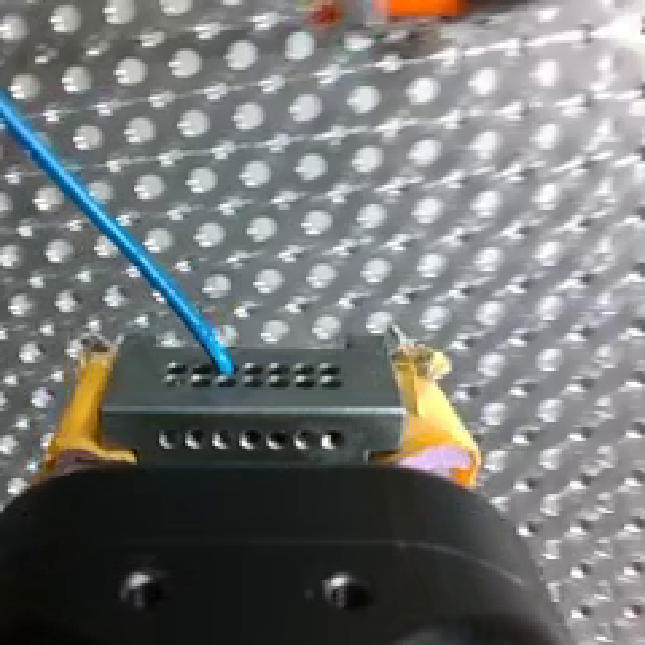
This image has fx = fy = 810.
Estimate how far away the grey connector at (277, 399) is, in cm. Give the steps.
True span ≈ 4.1 cm
Edge pixels: (103, 401), (398, 398)
Span in pixels = √((398 - 103)² + (401 - 398)²) = 295 px
Depth = focal length · true span / span in pixels = 810 · 4.1 / 295 = 11.3 cm
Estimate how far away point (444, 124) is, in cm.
30.2
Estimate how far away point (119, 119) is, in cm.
30.1
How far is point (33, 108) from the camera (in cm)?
30.2
